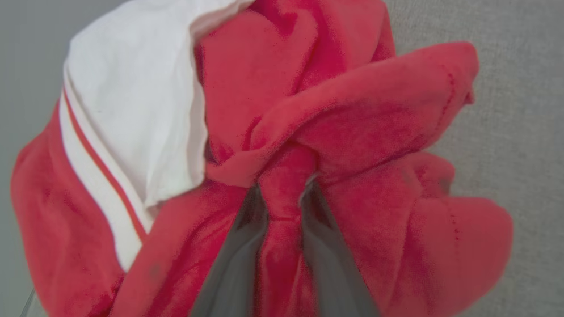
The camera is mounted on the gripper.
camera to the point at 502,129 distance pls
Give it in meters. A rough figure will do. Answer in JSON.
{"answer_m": 0.15}
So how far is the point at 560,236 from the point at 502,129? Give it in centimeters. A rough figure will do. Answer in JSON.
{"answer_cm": 6}
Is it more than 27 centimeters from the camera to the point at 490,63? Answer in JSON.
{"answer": false}
